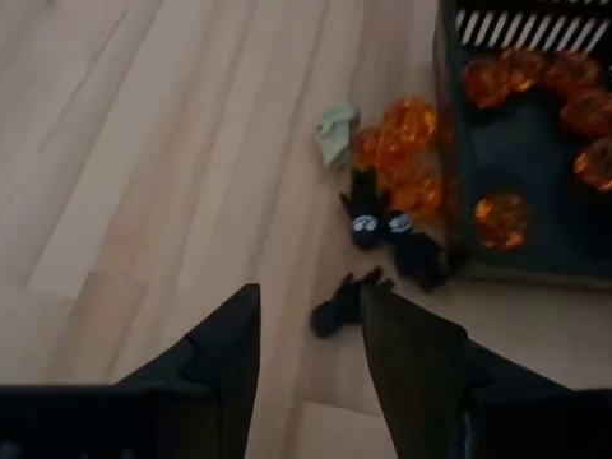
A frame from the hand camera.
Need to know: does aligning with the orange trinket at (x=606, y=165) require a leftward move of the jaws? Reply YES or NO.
NO.
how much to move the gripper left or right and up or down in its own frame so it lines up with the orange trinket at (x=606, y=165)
0.133 meters right, 0.022 meters up.
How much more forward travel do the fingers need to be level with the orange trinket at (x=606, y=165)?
Around 0.086 meters.
